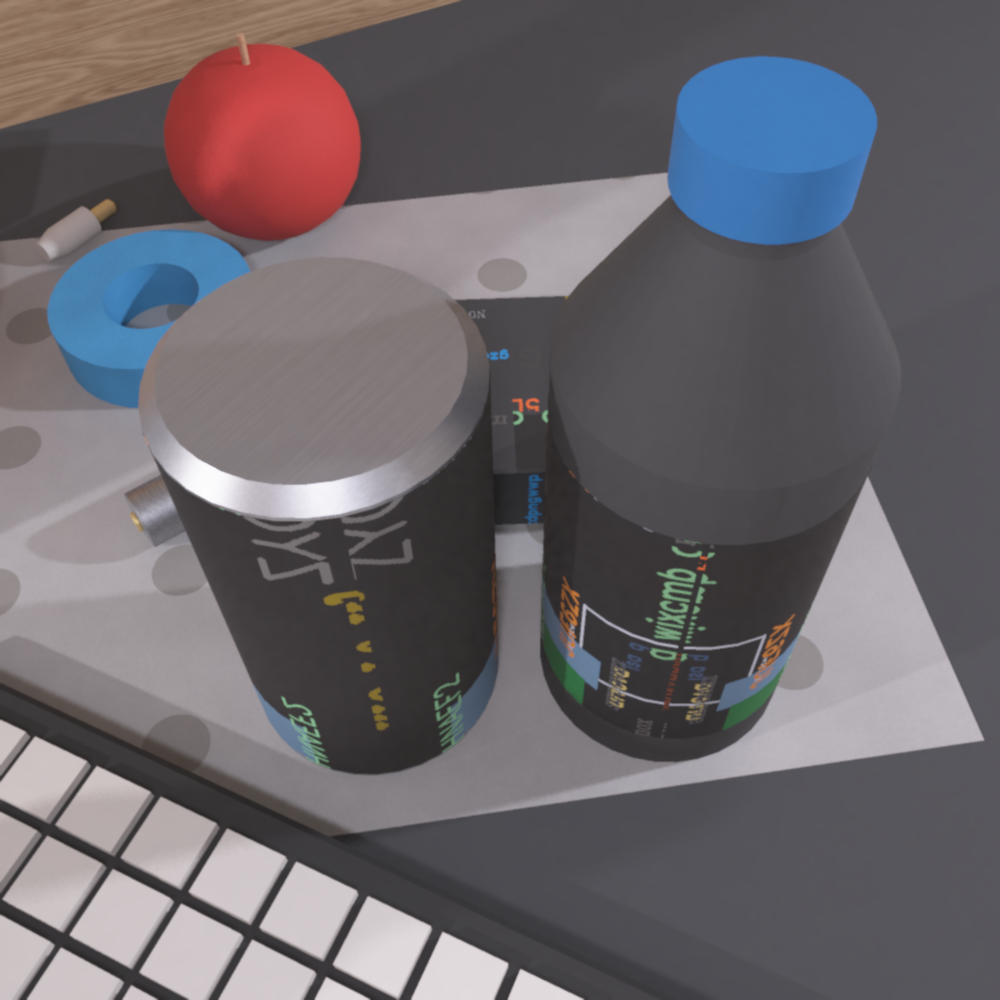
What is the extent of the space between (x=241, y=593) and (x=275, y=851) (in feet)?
0.254

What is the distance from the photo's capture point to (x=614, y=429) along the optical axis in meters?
0.189

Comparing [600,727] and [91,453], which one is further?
[91,453]

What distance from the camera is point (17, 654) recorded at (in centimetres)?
30.1

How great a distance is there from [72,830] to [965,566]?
0.253 m

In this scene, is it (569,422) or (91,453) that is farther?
(91,453)

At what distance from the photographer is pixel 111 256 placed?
1.221 ft

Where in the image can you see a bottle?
(713, 417)

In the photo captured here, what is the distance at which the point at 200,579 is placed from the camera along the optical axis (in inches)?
12.42

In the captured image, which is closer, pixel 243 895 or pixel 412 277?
pixel 412 277

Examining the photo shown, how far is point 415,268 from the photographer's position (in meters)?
0.395

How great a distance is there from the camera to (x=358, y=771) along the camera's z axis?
0.273 m

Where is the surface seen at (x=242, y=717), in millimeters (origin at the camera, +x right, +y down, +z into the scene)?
(-70, 59, 289)

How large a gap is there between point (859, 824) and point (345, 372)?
6.88 inches

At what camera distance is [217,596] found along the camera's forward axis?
8.93 inches

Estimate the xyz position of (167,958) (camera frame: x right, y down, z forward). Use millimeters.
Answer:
(-73, 101, 237)

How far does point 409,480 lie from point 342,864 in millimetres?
112

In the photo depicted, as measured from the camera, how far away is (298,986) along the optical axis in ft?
0.764
